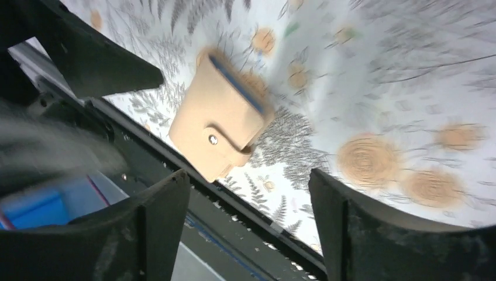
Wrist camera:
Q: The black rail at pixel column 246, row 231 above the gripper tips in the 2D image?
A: No.
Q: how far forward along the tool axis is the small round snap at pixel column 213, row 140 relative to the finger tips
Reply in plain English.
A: The forward distance from the fingertips along the gripper's axis to the small round snap at pixel column 213, row 140 is 6.9 cm.
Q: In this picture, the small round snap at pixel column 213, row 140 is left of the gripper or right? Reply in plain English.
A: From the hand's current position, the small round snap at pixel column 213, row 140 is to the left.
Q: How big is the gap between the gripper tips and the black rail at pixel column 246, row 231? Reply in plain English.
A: Distance from the fingertips to the black rail at pixel column 246, row 231: 15.7 cm.
